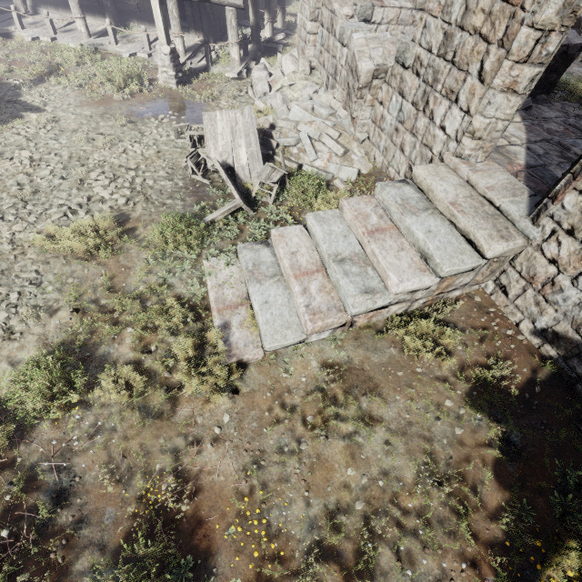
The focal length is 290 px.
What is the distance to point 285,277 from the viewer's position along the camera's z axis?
5594mm

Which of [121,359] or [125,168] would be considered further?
[125,168]

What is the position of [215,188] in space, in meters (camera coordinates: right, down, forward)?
(-1.96, -2.65, 7.53)

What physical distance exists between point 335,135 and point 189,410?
316 inches

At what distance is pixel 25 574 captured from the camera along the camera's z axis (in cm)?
337

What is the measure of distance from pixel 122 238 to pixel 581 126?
11348 mm

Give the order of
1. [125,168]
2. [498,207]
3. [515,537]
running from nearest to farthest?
[515,537] → [498,207] → [125,168]

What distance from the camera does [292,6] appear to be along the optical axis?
20.2m

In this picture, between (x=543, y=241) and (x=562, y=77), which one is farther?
(x=562, y=77)

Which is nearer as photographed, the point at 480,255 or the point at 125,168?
the point at 480,255

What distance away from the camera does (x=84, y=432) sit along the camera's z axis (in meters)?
4.21

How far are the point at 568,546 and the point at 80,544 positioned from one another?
20.0ft

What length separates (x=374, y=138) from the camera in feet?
26.9

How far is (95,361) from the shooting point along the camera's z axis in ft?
15.5

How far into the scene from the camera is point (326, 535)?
3.85 m

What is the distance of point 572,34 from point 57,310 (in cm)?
1289

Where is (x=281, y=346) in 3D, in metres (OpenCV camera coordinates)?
(-0.16, 0.96, 4.98)

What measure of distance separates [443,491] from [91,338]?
585 cm

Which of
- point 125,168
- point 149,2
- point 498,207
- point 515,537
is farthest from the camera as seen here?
point 149,2

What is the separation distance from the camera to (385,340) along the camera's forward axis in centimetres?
520

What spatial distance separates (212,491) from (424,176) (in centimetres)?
647

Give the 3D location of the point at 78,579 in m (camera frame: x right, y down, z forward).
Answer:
(-2.60, 3.53, 3.56)

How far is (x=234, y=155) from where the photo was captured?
25.5 feet
